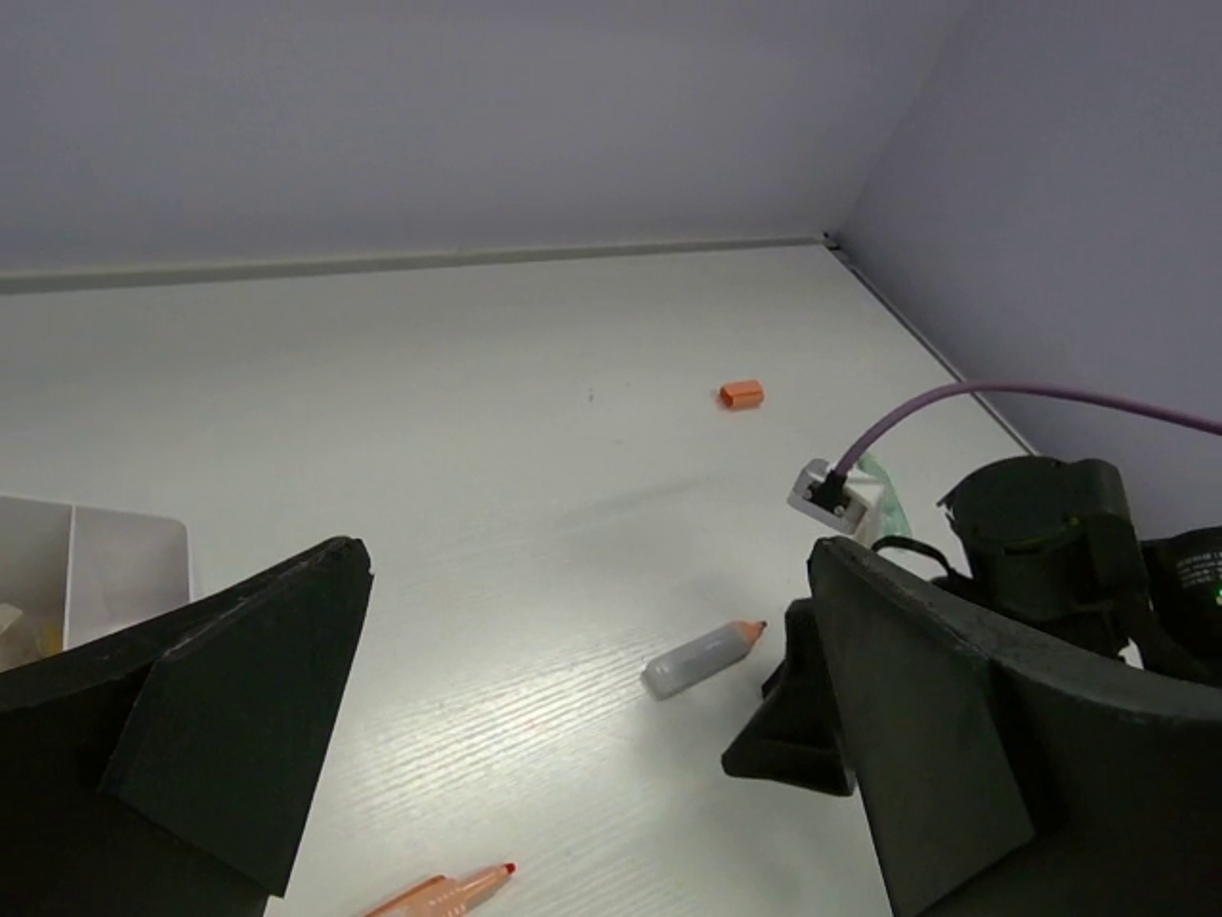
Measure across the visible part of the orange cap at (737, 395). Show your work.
True size ≈ 4.6 cm
Endpoints: (716, 395), (764, 395)
Size in the image = 764 - 716 = 48 px
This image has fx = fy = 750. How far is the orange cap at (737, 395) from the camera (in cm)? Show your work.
Depth = focal length · true size / size in the image = 750 · 4.6 / 48 = 71.9 cm
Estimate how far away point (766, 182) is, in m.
0.892
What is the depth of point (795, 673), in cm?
38.0
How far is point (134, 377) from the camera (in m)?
0.522
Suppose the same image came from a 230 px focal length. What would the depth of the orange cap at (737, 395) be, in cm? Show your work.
Depth = focal length · true size / size in the image = 230 · 4.6 / 48 = 22.0 cm
